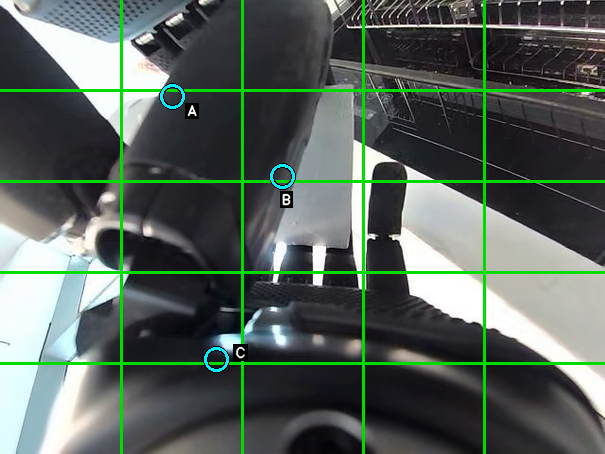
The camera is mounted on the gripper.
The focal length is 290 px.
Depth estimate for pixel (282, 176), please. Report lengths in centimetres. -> 6.3
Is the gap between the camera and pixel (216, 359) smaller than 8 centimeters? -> Yes
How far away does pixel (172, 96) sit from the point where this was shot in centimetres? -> 6.1
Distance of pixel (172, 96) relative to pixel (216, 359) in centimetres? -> 5.2
